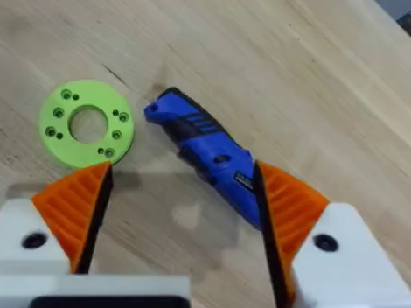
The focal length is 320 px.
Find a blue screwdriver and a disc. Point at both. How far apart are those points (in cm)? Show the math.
Blue screwdriver: pixel (208, 158), depth ≈ 30.4 cm
Disc: pixel (86, 122), depth ≈ 31.8 cm
Difference in the image plane ≈ 12.4 cm
Depth difference = 31.8 − 30.4 = 1.4 cm
Distance = √(difference in the image plane² + depth difference²) = √(12.4² + 1.4²) = 12.5 cm
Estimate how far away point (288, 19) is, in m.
0.38
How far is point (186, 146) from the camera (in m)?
0.31
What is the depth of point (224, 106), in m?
0.36
